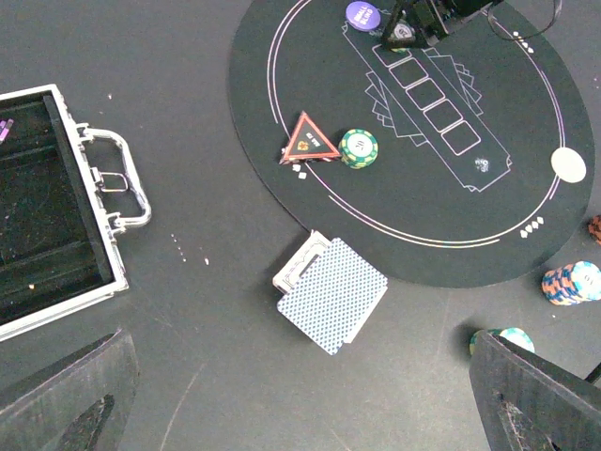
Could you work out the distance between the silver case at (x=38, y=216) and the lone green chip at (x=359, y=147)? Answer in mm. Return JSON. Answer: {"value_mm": 314}
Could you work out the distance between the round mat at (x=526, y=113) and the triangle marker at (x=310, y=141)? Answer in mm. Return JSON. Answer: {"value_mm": 308}
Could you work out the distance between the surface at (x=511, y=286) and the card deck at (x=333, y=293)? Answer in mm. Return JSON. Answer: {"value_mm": 217}
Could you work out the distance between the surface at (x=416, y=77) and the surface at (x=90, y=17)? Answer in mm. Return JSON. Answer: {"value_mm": 388}
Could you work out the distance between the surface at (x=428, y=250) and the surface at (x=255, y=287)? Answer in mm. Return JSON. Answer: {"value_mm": 188}
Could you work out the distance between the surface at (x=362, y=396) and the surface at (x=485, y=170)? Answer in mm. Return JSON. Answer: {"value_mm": 298}
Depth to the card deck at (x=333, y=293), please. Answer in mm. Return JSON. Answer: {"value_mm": 325}
